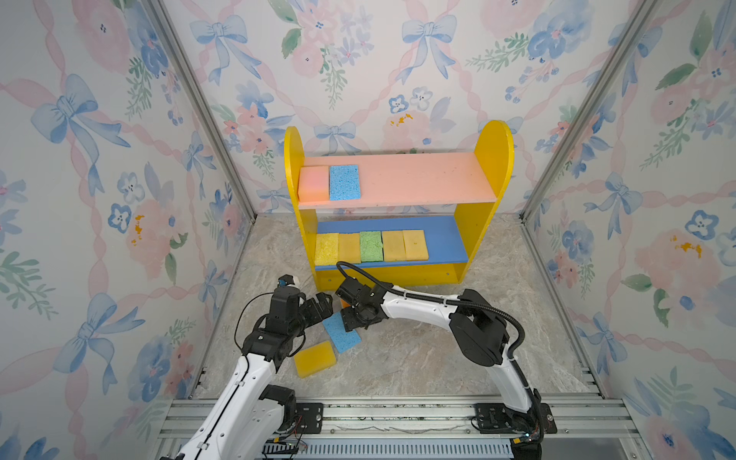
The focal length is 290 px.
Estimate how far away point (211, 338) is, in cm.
94.3
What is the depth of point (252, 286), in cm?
101.5
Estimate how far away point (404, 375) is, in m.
0.828
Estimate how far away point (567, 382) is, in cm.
81.7
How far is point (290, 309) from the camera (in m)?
0.629
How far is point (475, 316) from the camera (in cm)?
59.3
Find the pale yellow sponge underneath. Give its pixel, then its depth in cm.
(394, 248), 91.9 cm
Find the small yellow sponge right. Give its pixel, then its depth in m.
(415, 246), 0.923 m
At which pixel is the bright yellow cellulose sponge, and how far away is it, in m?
(326, 244), 0.931 m
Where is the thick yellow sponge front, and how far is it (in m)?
(308, 361), 0.831 m
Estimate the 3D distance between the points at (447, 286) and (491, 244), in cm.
28.1
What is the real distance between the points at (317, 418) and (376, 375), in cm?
19.0
